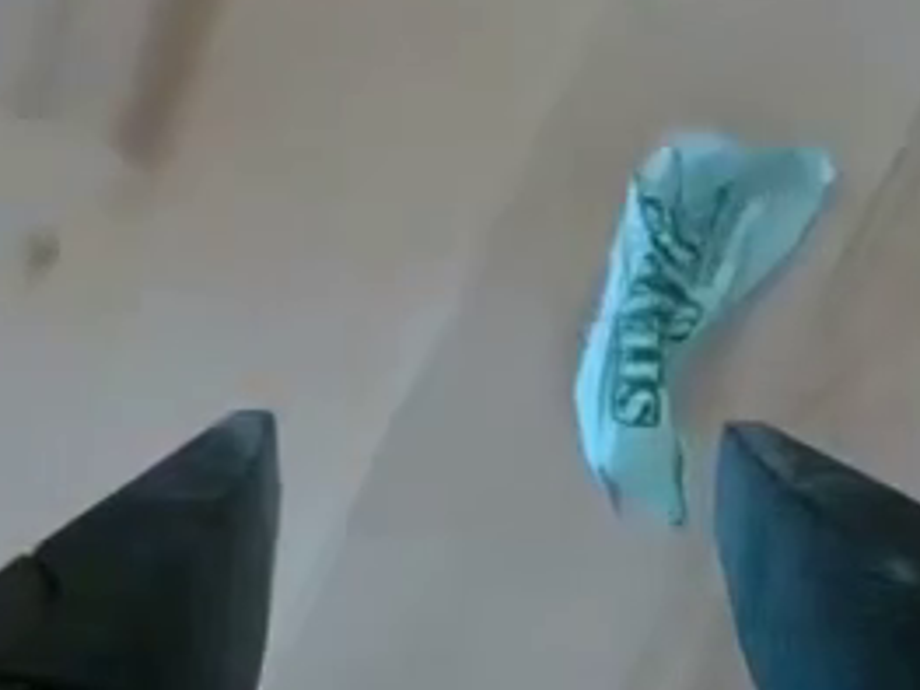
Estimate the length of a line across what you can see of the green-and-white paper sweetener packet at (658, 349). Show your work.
Physical size ≈ 5.2 cm
Endpoints: (599, 482), (747, 150)
Size in pixels = √((747 - 599)² + (482 - 150)²) = 363 px
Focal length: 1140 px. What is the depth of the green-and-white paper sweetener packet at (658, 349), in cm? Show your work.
Distance = focal length · physical size / size in pixels = 1140 · 5.2 / 363 = 16.3 cm
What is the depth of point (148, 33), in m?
0.148
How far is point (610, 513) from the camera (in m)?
0.168
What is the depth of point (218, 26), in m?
0.149
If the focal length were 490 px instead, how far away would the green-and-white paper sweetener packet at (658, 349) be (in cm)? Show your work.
Distance = focal length · physical size / size in pixels = 490 · 5.2 / 363 = 7.0 cm
